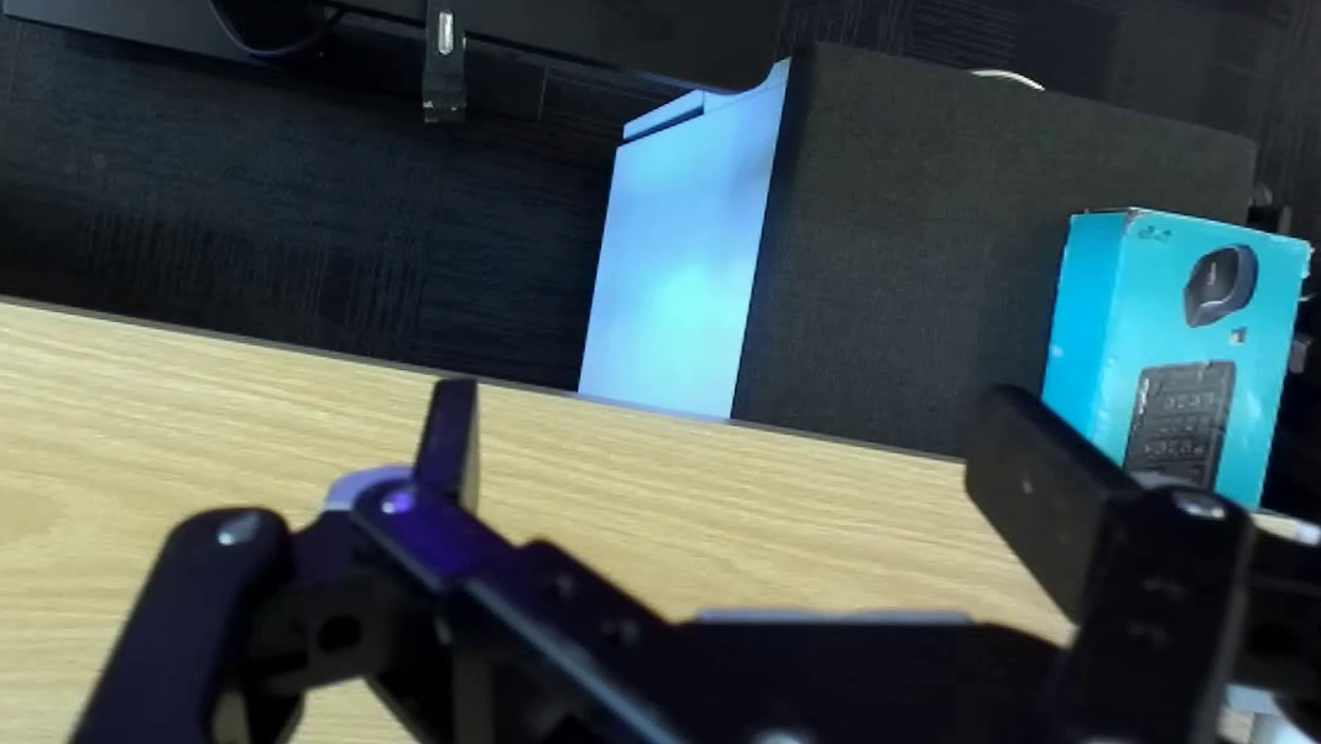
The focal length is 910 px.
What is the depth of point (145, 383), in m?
0.403
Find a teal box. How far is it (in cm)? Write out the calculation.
Position in the image: (1181, 337)
Endpoints: (1051, 326), (1285, 375)
Apparent span = √((1285 − 1051)² + (375 − 326)²) = 239 px
Actual span ≈ 20.1 cm
Distance from the camera = focal length × actual span / apparent span = 910 × 20.1 / 239 = 76.5 cm
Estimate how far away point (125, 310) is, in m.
1.142
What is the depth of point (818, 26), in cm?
132.2
